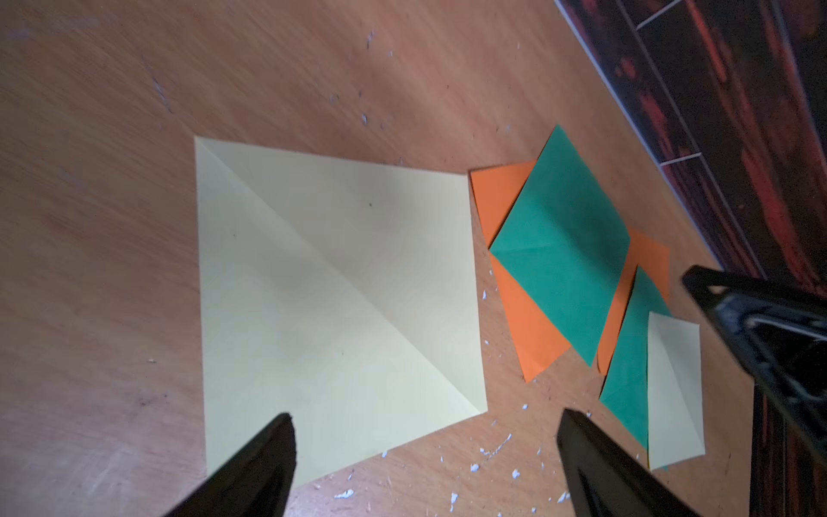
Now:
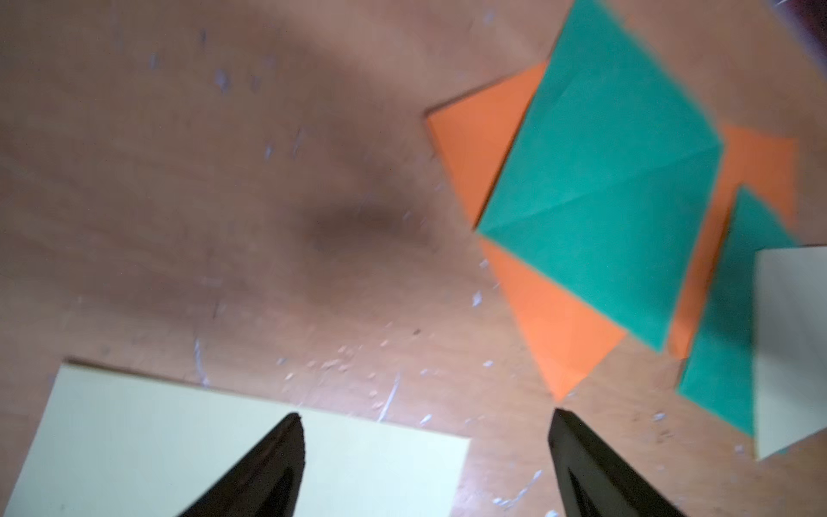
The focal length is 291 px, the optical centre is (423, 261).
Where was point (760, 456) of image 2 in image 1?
[651, 468]
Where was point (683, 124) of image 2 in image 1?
[608, 219]
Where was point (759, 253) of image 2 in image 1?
[650, 314]
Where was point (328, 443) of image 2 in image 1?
[380, 370]
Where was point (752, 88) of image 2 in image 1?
[645, 209]
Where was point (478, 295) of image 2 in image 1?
[485, 292]
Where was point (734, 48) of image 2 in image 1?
[636, 183]
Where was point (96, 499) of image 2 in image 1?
[226, 367]
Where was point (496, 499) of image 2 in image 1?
[481, 449]
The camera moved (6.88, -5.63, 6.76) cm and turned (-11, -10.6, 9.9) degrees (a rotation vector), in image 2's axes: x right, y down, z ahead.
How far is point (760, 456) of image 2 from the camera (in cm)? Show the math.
In image 1: (651, 468)
Lens distortion: small, but non-square pixels can throw off triangulation
Estimated depth ≈ 28.0 cm
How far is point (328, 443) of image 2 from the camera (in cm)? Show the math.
In image 1: (380, 370)
Lens distortion: small, but non-square pixels can throw off triangulation
Estimated depth ≈ 15.3 cm
